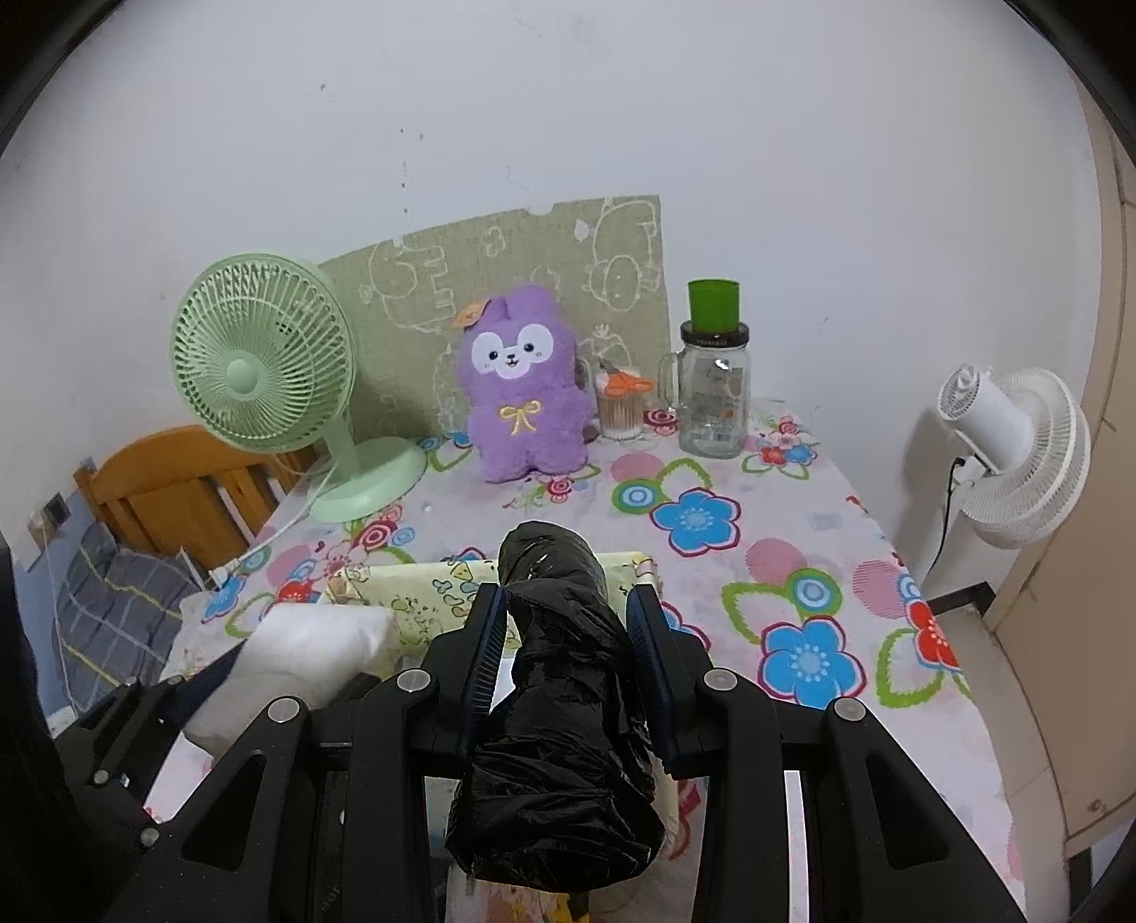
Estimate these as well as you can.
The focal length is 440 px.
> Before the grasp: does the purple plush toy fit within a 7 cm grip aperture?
Nope
